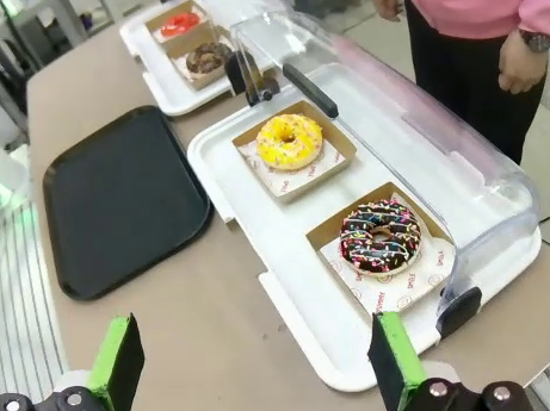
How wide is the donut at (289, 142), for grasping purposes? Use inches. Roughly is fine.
4 in

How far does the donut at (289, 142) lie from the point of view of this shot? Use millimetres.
633 mm

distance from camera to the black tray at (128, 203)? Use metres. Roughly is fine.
0.66 m

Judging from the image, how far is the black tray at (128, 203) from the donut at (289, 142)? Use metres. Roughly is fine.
0.27 m

